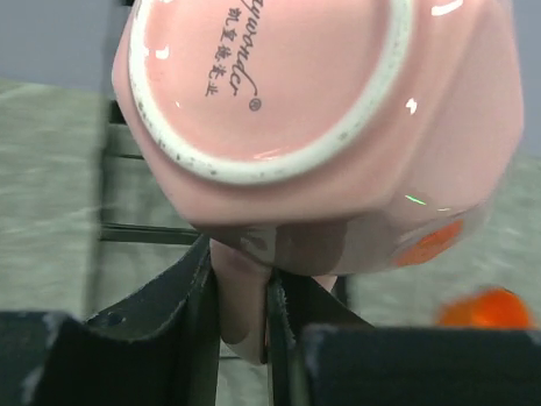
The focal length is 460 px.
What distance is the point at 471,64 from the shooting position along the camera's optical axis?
2.85 inches

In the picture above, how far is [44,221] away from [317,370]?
0.548 metres

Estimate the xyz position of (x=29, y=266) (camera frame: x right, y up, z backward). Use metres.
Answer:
(-0.263, -0.070, -0.495)

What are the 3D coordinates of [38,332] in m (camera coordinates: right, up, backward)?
(-0.018, -0.010, -0.035)

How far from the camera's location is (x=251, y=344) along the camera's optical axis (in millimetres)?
120

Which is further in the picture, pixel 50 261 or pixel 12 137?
pixel 12 137

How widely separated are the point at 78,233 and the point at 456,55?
0.520 m

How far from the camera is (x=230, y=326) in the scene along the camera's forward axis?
0.117 metres

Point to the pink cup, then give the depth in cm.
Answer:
(314,77), 7.4 cm

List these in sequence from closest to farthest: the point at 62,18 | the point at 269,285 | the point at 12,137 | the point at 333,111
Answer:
1. the point at 333,111
2. the point at 269,285
3. the point at 62,18
4. the point at 12,137

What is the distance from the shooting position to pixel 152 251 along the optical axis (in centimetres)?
54.0

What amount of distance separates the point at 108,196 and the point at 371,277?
0.354m

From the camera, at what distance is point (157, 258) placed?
0.538 m

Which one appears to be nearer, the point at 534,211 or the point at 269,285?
the point at 269,285

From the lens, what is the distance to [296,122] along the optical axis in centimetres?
7.4

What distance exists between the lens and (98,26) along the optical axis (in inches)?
19.04

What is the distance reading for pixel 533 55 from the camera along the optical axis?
21.30 inches
